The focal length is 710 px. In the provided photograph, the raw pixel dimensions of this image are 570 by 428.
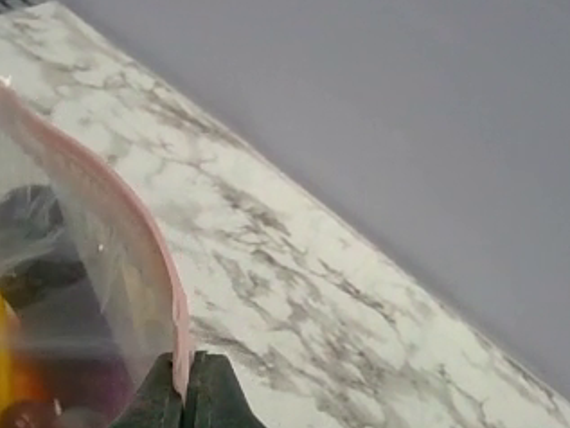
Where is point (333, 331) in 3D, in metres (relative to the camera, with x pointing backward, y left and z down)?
(-0.688, -0.047, 0.116)

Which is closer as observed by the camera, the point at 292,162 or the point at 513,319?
the point at 513,319

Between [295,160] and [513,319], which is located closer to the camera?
[513,319]

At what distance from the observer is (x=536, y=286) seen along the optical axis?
733 millimetres

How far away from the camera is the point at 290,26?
0.76 meters

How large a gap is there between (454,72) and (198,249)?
11.59 inches

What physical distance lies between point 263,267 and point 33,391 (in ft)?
1.64

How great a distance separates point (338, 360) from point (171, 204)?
232 millimetres

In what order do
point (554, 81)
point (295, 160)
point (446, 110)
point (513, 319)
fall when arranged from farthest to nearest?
point (295, 160)
point (513, 319)
point (446, 110)
point (554, 81)

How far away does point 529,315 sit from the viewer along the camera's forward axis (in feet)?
2.46

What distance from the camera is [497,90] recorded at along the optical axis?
67.6 cm

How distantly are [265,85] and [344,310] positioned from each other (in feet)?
0.89

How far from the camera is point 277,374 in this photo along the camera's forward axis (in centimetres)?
62.4

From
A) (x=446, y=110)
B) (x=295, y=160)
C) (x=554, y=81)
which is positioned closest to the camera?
(x=554, y=81)

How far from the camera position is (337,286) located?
73.7 centimetres

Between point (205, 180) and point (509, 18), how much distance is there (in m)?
0.34

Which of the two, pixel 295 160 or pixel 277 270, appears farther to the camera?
pixel 295 160

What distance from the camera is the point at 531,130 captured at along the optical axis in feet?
2.21

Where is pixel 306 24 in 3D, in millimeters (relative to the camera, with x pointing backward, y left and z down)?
(-749, -21, -193)

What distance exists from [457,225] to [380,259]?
9.3 centimetres

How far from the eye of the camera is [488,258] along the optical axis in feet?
2.46

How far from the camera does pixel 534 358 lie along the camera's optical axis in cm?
76.8

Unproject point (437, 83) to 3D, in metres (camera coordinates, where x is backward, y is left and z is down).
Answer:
(-0.703, -0.145, -0.123)
